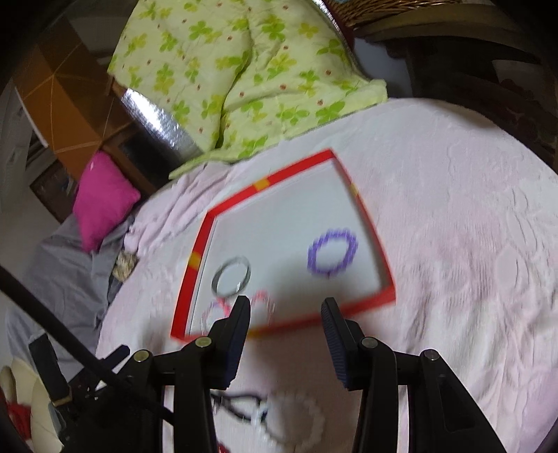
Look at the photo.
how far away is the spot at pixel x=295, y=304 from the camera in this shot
The spot at pixel x=295, y=304 sits about 8.3 inches away.
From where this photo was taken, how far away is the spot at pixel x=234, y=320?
Roughly 3.7 inches.
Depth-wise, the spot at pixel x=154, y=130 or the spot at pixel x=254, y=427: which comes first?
The spot at pixel x=254, y=427 is in front.
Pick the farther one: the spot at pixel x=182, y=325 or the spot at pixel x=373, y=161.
The more distant is the spot at pixel x=373, y=161.
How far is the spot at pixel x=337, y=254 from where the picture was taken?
8.8 inches, roughly.
